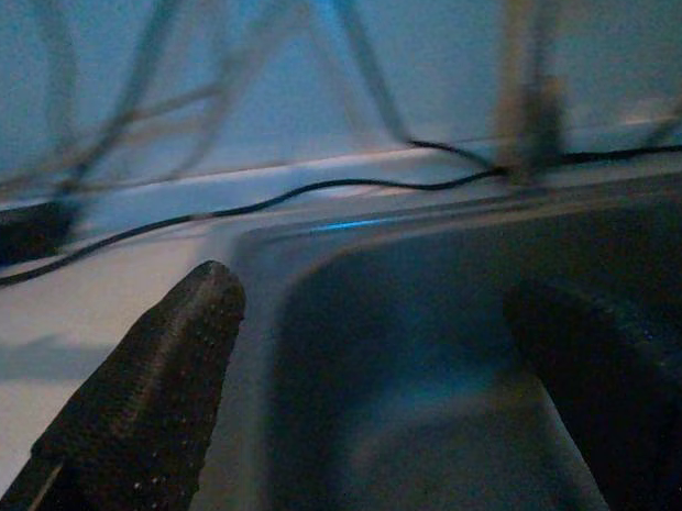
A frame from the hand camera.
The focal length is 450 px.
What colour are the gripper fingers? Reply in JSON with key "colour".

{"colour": "black"}

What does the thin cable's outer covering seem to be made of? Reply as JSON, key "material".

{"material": "plastic or rubber"}

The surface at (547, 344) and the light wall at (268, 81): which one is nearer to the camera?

the surface at (547, 344)

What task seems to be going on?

The open gripper seems to be reaching over an empty-looking container, but the exact task isn't clear.

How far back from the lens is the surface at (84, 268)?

337 mm

